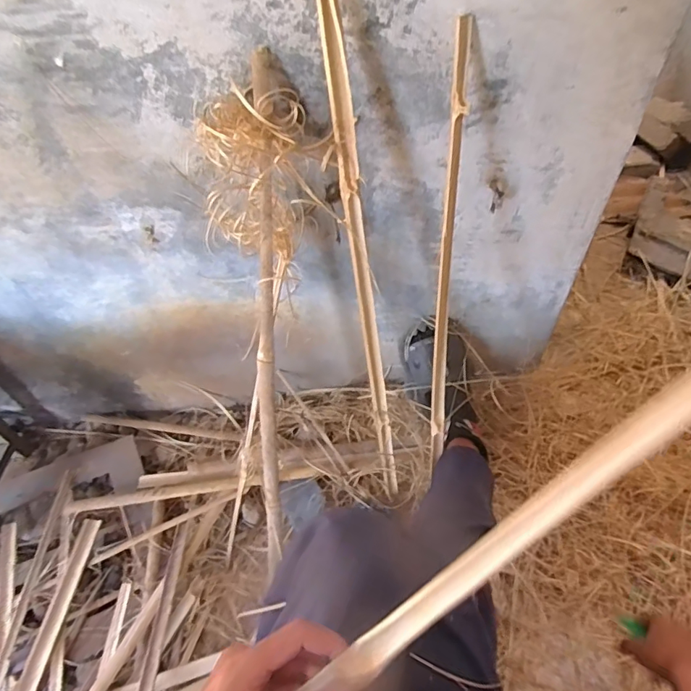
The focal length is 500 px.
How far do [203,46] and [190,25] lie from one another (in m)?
0.024

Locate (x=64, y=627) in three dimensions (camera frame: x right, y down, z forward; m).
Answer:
(-0.505, 0.510, 0.897)

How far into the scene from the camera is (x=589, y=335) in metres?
1.231

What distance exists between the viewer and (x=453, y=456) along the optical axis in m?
0.853

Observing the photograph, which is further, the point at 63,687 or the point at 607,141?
the point at 63,687

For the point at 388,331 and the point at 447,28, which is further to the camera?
the point at 388,331

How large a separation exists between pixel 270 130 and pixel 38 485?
3.113 ft

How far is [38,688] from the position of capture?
843 mm

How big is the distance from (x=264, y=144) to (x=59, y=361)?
0.735 metres

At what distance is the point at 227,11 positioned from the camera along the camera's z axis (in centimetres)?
56.0

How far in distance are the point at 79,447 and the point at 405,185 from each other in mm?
928

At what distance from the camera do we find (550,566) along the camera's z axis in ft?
2.822

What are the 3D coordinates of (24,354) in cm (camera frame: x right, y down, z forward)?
(-66.0, 2.1, 104.9)

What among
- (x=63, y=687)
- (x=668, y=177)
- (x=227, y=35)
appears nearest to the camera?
(x=227, y=35)

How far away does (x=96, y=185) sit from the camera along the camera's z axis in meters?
0.723

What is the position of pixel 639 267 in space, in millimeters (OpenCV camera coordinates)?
(774, -201, 1301)

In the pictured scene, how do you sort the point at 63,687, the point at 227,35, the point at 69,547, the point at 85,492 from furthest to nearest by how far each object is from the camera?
the point at 85,492 → the point at 69,547 → the point at 63,687 → the point at 227,35

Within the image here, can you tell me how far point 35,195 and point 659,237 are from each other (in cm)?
142.0

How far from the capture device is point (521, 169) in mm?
734

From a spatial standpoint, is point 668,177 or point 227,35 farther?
point 668,177

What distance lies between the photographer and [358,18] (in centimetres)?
57.2

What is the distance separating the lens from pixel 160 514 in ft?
3.402

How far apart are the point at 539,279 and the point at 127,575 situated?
3.158 feet
